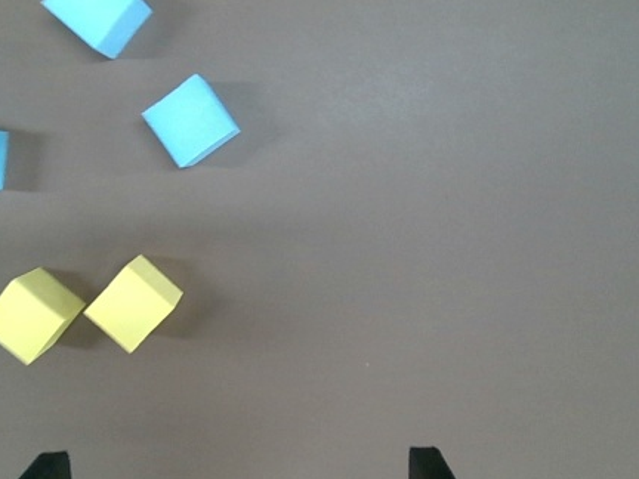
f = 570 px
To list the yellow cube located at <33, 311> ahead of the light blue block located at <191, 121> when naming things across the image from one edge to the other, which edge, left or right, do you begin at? Left
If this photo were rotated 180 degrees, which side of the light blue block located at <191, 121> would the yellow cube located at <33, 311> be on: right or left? Right
